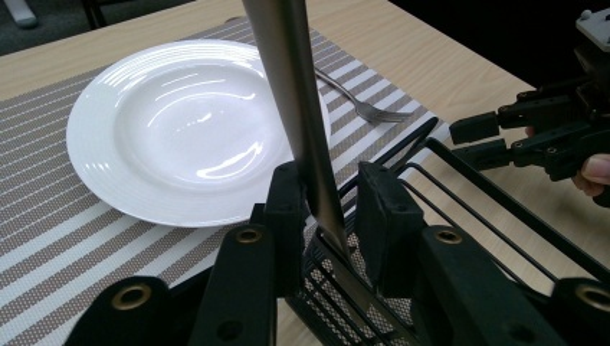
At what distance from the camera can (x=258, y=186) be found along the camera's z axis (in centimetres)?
24.3

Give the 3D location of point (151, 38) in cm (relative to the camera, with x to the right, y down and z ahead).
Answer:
(-18.2, -16.0, 36.8)

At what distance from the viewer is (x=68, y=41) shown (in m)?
0.344

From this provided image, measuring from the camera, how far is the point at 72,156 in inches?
8.79

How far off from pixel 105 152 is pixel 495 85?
455mm

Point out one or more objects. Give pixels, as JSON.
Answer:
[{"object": "long metal utensil", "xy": [299, 114]}]

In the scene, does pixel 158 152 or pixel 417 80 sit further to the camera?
pixel 417 80

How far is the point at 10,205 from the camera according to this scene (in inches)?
9.15

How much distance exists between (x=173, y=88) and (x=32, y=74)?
0.146m

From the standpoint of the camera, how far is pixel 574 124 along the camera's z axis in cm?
23.0

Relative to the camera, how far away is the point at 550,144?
232 mm

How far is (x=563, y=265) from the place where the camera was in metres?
0.272

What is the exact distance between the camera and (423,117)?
1.170ft

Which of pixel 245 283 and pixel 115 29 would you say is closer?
pixel 245 283

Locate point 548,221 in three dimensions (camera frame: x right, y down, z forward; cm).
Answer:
(23.4, 4.6, 29.7)

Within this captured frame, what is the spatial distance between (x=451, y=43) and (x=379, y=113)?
217 mm

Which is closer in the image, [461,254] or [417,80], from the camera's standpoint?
[461,254]

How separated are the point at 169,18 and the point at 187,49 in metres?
0.124
